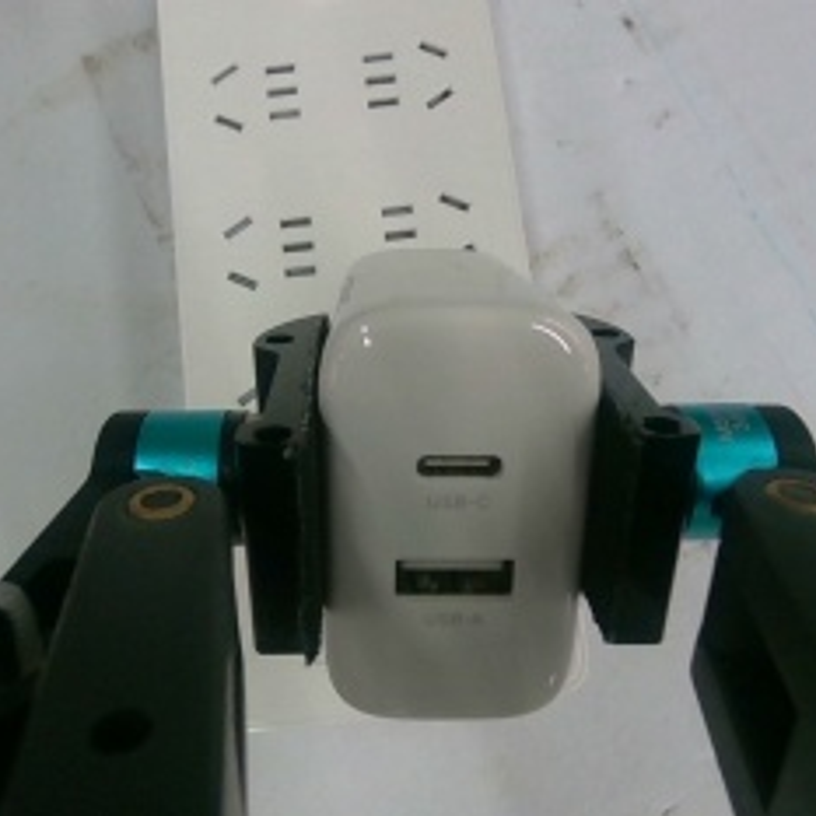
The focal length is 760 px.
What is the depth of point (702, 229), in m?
0.21
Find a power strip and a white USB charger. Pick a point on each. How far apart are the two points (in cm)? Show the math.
Power strip: at (334, 159), depth ≈ 18.3 cm
White USB charger: at (457, 478), depth ≈ 9.4 cm
Offset in the image plane ≈ 7.3 cm
Depth offset = 18.3 − 9.4 = 8.9 cm
Total distance = √(offset in the image plane² + depth offset²) = √(7.3² + 8.9²) = 11.5 cm
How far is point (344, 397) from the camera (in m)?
0.09
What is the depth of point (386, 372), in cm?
9.1
